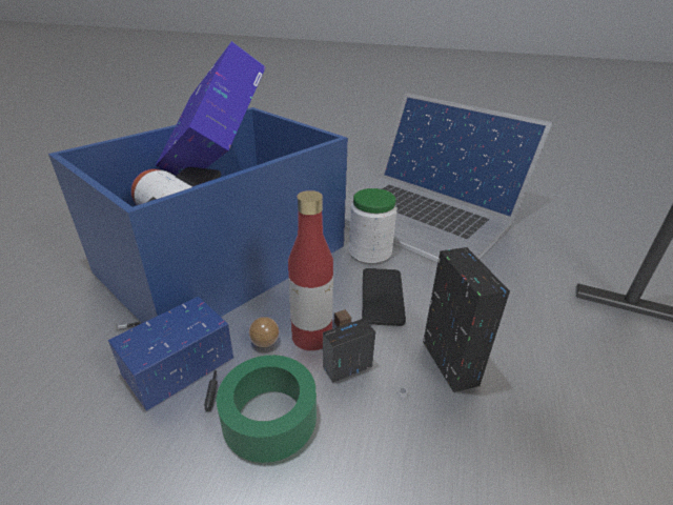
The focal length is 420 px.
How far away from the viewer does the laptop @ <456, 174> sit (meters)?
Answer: approximately 0.979 metres
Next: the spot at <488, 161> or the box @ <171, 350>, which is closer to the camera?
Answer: the box @ <171, 350>
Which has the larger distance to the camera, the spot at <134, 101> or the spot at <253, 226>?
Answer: the spot at <134, 101>
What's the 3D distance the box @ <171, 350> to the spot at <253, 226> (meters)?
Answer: approximately 0.215 metres
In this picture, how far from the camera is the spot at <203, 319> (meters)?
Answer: approximately 0.564 metres
